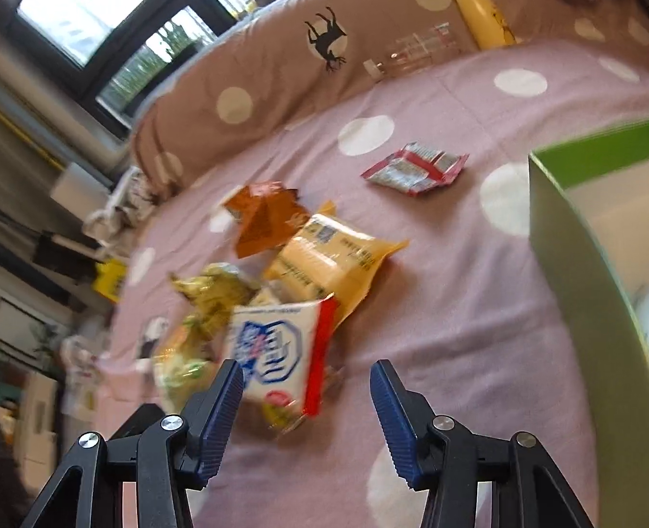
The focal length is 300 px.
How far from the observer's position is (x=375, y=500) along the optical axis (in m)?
0.125

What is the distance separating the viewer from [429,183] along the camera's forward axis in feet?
0.716

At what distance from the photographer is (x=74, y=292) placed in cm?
115.1

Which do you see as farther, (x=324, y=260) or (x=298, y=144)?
(x=298, y=144)

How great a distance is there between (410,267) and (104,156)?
1353mm

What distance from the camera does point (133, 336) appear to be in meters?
0.338

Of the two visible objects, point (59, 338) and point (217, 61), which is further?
point (59, 338)

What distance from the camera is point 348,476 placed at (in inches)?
5.59

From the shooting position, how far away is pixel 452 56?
13.41 inches

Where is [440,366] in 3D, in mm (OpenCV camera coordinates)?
(68, 58, 156)

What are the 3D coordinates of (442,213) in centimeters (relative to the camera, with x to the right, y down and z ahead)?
(9.0, -4.0, 21.2)

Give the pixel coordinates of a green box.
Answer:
(597, 268)

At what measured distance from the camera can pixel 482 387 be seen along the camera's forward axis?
0.445 ft

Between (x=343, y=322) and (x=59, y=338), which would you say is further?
(x=59, y=338)

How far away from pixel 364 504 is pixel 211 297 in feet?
0.618

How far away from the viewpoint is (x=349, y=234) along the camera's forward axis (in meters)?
0.210

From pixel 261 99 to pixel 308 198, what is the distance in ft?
0.963

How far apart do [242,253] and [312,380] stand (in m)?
0.123
